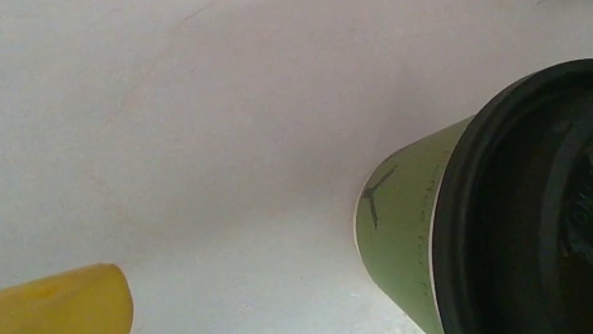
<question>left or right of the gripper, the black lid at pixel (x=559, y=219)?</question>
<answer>Hmm, right.</answer>
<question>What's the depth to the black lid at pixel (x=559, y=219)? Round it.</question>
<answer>Close to 4 inches.</answer>
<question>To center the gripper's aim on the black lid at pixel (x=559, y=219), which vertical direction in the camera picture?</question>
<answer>Go up.</answer>
